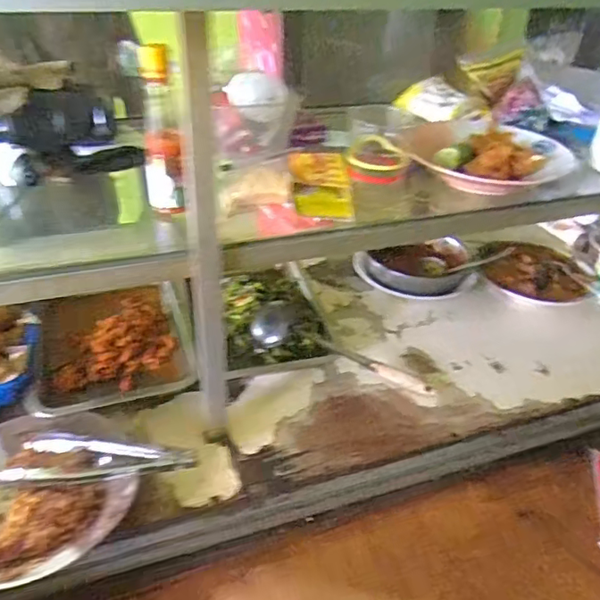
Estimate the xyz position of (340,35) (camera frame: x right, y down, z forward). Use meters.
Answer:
(0.105, -0.684, 1.419)

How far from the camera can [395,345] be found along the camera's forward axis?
819 millimetres

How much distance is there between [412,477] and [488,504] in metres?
0.094

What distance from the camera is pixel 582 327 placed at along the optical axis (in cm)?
83.7

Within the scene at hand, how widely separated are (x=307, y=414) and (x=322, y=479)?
3.48 inches

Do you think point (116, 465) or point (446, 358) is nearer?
point (116, 465)

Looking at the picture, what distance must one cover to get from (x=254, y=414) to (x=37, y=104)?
1.408 feet

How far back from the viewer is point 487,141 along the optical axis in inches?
27.40

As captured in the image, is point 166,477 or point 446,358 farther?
point 446,358

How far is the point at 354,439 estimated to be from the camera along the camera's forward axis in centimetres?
66.6

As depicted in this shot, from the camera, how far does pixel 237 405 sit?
696 mm

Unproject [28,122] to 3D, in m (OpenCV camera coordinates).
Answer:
(-0.290, -0.189, 0.585)

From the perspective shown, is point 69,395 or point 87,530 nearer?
point 87,530

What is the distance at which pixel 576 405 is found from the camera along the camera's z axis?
0.737 metres

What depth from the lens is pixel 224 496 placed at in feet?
1.944

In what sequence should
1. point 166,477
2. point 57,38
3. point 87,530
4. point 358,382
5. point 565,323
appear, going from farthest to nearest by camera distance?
point 57,38 → point 565,323 → point 358,382 → point 166,477 → point 87,530

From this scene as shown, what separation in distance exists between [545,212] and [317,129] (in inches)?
23.17

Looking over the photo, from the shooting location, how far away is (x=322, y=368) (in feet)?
2.492

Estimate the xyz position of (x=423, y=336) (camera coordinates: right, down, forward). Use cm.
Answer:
(18.8, 5.5, 83.7)

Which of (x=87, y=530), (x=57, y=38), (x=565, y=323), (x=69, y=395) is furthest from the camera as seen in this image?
(x=57, y=38)

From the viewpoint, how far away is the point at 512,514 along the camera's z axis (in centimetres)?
64.4

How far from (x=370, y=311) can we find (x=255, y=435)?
1.009 ft

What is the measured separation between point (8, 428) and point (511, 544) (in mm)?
574
